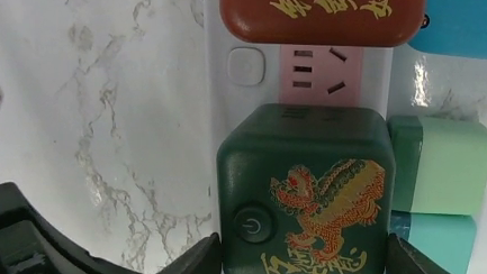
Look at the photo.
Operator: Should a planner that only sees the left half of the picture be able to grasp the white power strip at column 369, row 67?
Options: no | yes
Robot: no
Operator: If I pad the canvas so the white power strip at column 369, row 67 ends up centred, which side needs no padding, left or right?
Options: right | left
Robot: left
